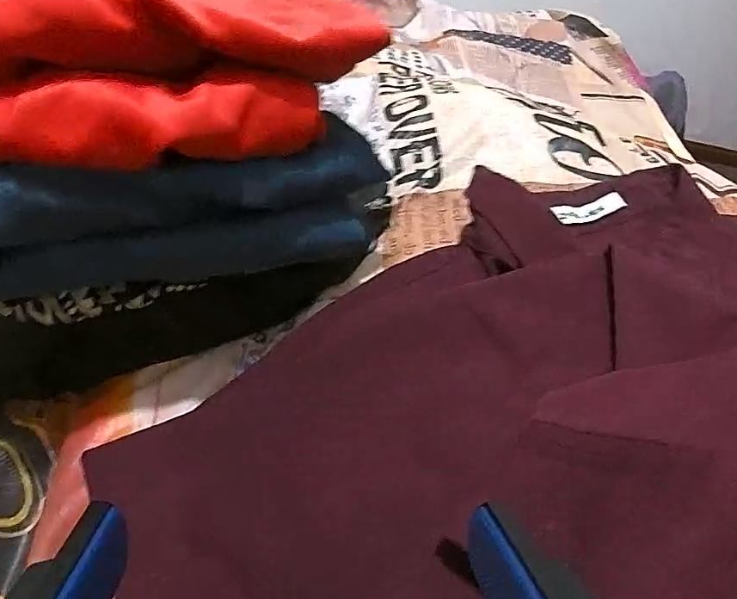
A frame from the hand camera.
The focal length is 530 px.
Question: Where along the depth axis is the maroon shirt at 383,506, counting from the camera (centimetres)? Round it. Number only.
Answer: 19

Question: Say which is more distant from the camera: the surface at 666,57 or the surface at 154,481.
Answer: surface at 666,57

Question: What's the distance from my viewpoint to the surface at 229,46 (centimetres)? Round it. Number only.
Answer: 20

